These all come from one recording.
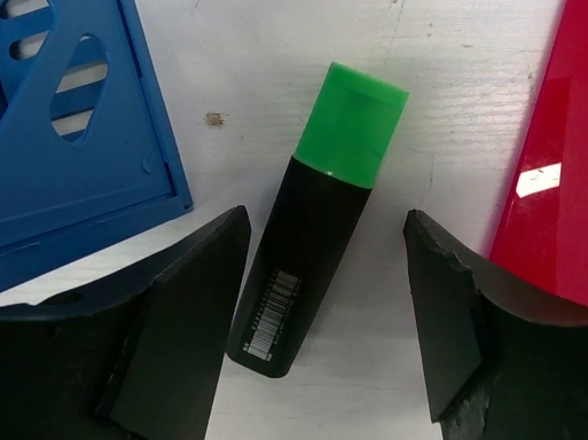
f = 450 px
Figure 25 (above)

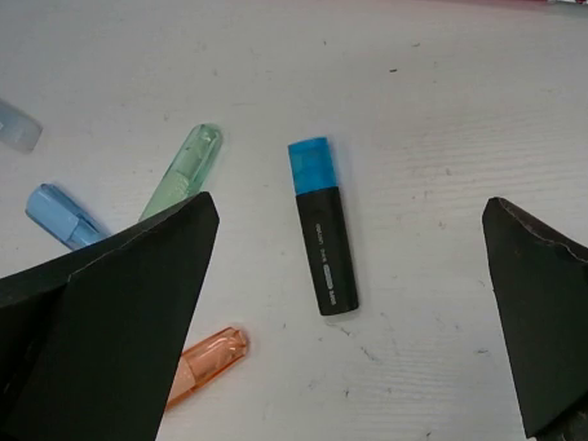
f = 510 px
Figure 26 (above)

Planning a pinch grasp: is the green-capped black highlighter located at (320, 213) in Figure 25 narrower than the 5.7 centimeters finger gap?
yep
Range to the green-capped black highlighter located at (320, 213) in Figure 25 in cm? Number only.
13.9
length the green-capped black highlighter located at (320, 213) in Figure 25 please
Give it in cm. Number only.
10.4
